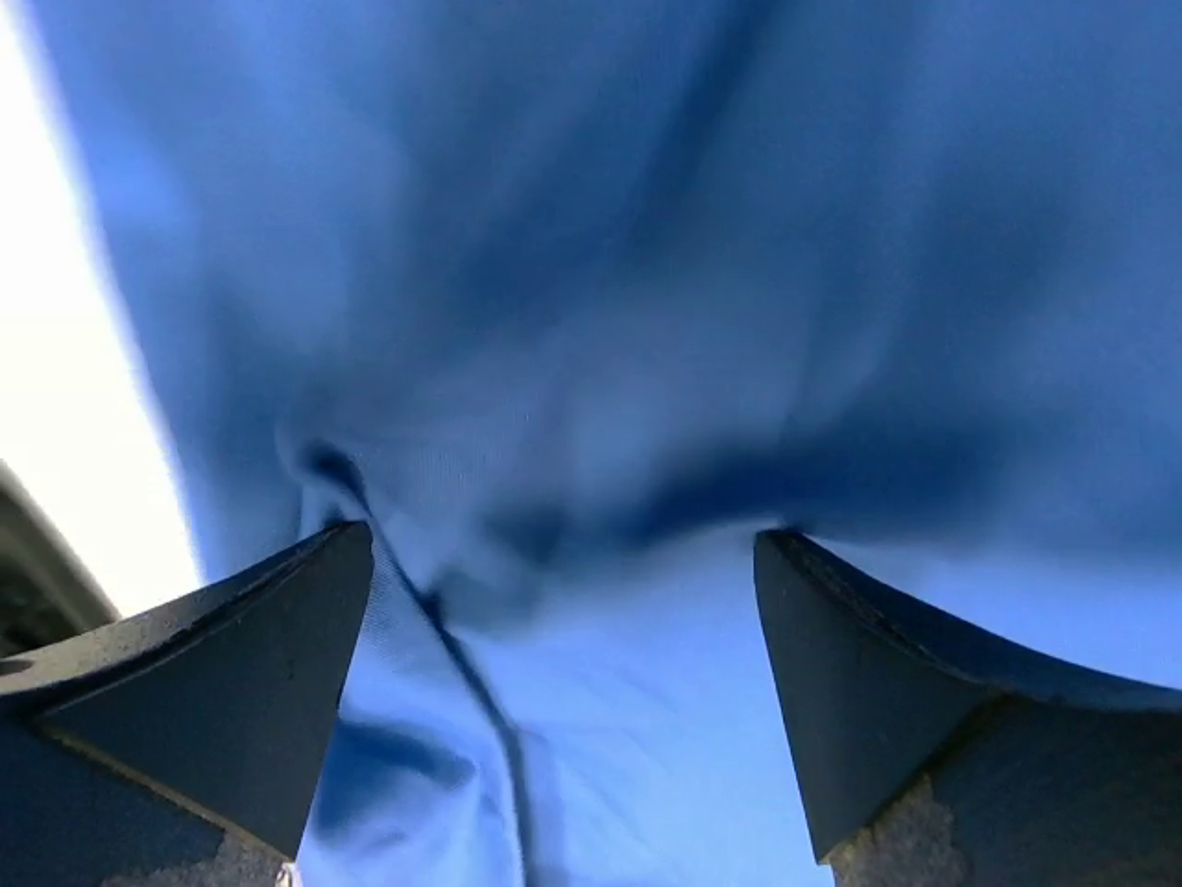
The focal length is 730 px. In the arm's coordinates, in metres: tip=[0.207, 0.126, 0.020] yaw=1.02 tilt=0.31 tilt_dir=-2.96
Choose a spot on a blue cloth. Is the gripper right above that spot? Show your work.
Blue cloth: pixel (573, 294)
Spot straight below the gripper: (577, 492)
Offset right in the image: about -0.002 m
Offset up in the image: about 0.042 m
Image right, in the arm's axes = (cos(yaw), sin(yaw)) = (cos(1.02), sin(1.02)) = (0.523, 0.852)
Image up, in the arm's axes = (-sin(yaw), cos(yaw)) = (-0.852, 0.523)
Move = offset right * image right + offset up * image up = -0.002 * (0.523, 0.852) + 0.042 * (-0.852, 0.523) = (-0.037, 0.020) m
Goal = tip + move = (0.207, 0.126) + (-0.037, 0.020) = (0.170, 0.146) m
Distance to move = sqrt((-0.037)^2 + 0.020^2) = 0.042 m
Lined up (within 0.02 m)? 0.042 >= 0.02, so no
